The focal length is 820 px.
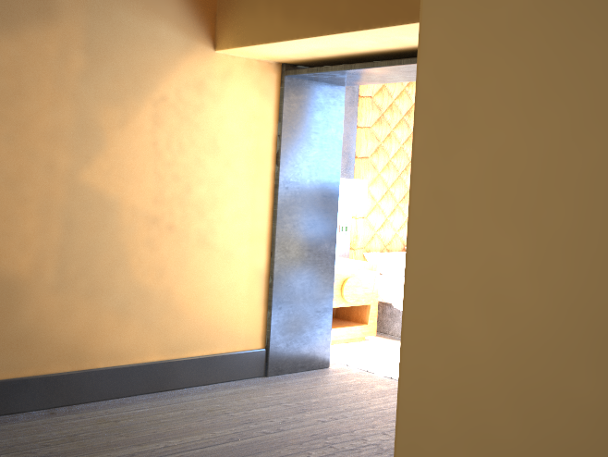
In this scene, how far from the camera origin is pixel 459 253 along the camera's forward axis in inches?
30.1

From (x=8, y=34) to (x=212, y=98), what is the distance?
1331 millimetres

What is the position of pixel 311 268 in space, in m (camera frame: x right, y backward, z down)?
(0.06, -6.00, 0.29)

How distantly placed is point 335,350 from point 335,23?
316 cm

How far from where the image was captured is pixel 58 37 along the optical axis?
4.70 metres

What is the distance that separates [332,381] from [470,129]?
16.9 ft

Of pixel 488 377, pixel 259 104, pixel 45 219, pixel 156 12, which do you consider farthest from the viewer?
pixel 259 104

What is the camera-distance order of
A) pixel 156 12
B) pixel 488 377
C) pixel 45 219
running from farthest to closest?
pixel 156 12
pixel 45 219
pixel 488 377

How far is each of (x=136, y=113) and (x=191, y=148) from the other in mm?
444

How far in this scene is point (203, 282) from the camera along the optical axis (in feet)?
17.9

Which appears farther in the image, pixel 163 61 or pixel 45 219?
pixel 163 61

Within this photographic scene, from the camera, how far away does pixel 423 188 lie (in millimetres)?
801

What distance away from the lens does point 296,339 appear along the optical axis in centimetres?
596

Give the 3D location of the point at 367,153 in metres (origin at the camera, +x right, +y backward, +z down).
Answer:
(0.61, -7.87, -0.73)

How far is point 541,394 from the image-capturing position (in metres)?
0.70

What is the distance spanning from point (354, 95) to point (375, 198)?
103cm

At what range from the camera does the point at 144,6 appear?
5020 millimetres

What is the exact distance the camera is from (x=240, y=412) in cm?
493

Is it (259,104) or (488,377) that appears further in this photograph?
(259,104)

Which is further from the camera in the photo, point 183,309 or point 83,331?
point 183,309

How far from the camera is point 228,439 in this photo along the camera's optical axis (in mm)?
4404

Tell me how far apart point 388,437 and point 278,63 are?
2655 mm

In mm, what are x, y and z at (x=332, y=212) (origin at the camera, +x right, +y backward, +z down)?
(211, -6085, -121)
